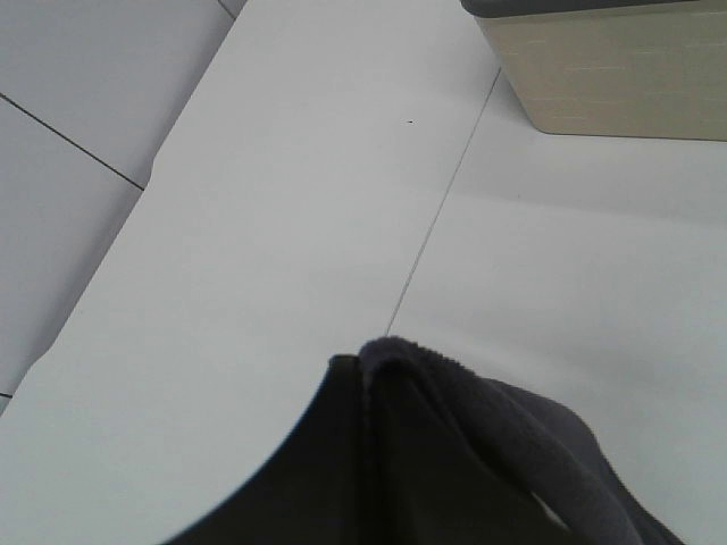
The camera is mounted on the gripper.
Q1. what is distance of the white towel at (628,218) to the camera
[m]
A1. can't see any white towel

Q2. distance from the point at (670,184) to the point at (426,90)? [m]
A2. 0.333

